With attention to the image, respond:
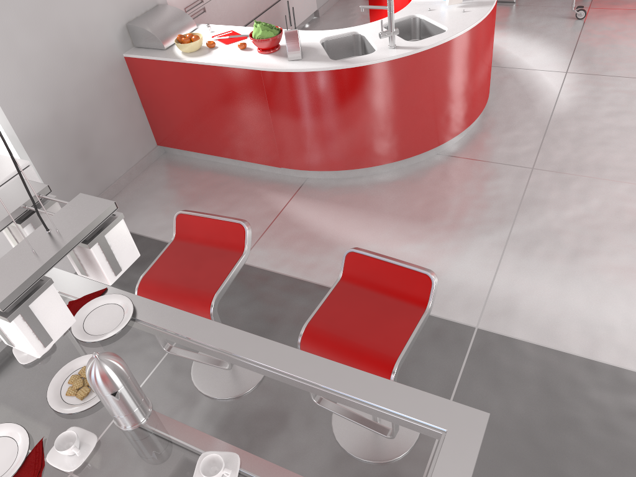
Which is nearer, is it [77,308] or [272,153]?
[77,308]

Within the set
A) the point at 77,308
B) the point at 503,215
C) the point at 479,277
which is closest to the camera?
the point at 77,308

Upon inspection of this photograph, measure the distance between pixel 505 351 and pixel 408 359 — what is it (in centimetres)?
48

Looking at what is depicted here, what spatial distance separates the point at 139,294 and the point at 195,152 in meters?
2.30

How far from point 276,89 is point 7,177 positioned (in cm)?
168

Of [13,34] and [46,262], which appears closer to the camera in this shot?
[46,262]

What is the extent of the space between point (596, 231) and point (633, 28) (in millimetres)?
3058

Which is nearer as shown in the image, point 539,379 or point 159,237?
point 539,379

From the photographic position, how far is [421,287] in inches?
82.4

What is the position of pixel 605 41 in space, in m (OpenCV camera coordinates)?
(2.68, -1.84, 5.14)

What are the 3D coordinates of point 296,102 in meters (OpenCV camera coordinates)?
(-0.14, -0.90, 3.65)

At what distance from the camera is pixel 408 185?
153 inches

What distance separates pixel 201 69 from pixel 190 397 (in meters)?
2.77

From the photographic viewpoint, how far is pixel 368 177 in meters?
4.02

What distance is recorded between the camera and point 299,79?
3.54m

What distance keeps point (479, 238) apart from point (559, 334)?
2.63 ft

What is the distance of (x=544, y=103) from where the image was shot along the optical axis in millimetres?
4464

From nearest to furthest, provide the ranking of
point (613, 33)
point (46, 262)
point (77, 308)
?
point (46, 262) < point (77, 308) < point (613, 33)

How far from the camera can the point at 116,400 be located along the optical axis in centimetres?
147

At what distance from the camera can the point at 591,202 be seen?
351cm

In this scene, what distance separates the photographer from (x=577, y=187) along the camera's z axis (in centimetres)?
363

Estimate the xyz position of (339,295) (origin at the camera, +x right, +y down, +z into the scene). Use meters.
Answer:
(0.09, 0.23, 2.19)

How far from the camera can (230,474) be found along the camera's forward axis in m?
1.39
